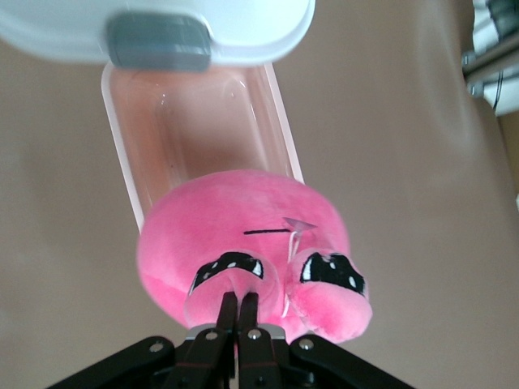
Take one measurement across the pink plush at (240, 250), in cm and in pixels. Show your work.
Real size ≈ 13.6 cm
Endpoints: (141, 237), (354, 267)
Apparent size = sqrt((354 - 141)^2 + (267 - 237)^2) = 215 px
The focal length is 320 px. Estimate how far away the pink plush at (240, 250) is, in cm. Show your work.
Depth = focal length * real size / apparent size = 320 * 13.6 / 215 = 20.2 cm
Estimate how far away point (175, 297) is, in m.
0.184
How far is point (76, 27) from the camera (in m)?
0.234
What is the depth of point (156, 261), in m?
0.196
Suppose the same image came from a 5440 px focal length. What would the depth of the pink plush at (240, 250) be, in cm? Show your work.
Depth = focal length * real size / apparent size = 5440 * 13.6 / 215 = 344.1 cm
